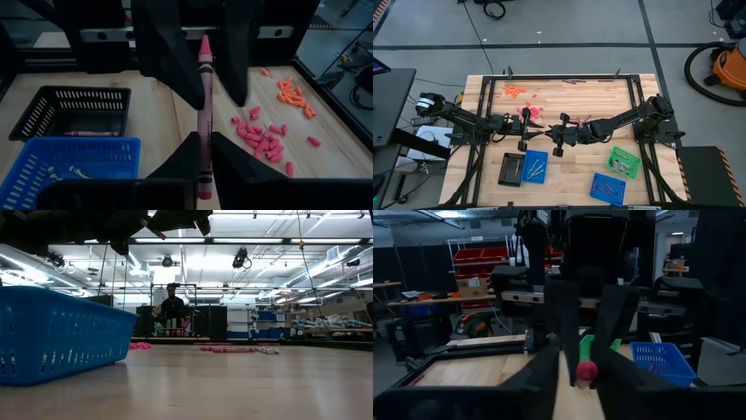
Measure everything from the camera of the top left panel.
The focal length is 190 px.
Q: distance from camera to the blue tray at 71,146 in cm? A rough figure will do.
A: 28 cm
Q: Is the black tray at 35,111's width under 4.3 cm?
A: No
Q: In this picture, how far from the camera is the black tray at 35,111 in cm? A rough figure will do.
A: 31 cm
